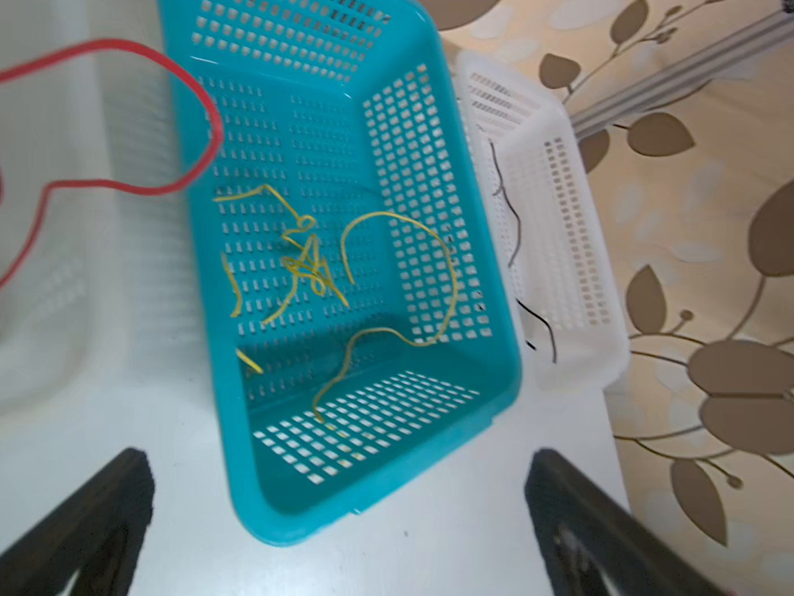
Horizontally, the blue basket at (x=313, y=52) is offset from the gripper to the left.
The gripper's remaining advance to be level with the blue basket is 33.9 centimeters.
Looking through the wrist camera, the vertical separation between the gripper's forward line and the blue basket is 8.4 centimeters up.
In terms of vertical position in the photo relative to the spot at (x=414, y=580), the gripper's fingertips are further up.
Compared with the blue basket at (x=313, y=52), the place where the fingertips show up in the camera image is lower.
